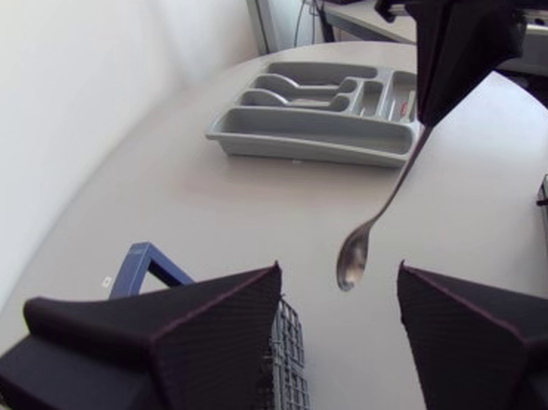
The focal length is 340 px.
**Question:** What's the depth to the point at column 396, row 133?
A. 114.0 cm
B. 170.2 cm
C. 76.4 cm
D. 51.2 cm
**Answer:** D.

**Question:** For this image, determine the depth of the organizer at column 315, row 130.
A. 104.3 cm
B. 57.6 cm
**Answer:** B.

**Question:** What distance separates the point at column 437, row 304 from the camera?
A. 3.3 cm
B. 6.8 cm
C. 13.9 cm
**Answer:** B.

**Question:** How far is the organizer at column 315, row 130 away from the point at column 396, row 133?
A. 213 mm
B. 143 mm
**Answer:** B.

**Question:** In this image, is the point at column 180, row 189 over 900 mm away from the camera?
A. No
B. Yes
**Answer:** A.

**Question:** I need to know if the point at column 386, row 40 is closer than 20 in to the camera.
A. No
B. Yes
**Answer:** A.

